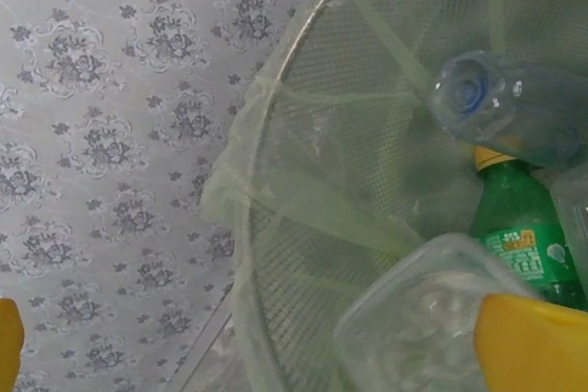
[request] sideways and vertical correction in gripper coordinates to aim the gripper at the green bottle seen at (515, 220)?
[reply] 6.1 in to the right, then 3.3 in down
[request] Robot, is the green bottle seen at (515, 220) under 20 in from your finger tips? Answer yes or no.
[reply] yes
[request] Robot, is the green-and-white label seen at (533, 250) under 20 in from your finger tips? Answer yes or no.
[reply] yes
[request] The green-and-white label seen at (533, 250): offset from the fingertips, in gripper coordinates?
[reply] 6.2 in to the right, then 3.6 in down, then 5.6 in forward
